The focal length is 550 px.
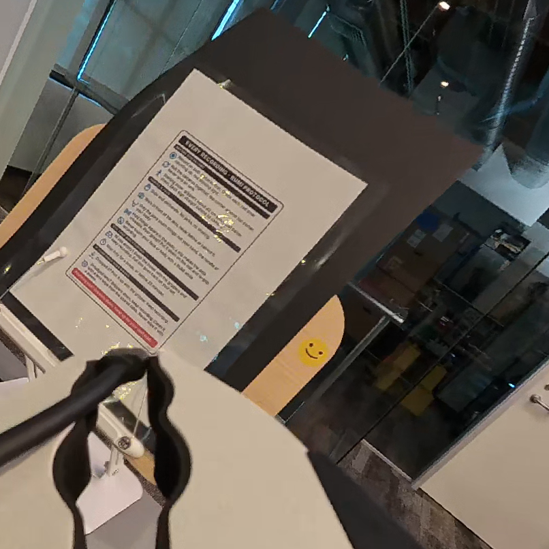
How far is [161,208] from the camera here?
1.773ft

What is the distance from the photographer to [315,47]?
26.57 inches

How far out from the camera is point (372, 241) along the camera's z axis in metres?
0.54

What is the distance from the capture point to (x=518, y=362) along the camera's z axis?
12.863ft

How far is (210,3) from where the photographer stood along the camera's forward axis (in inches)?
213.43
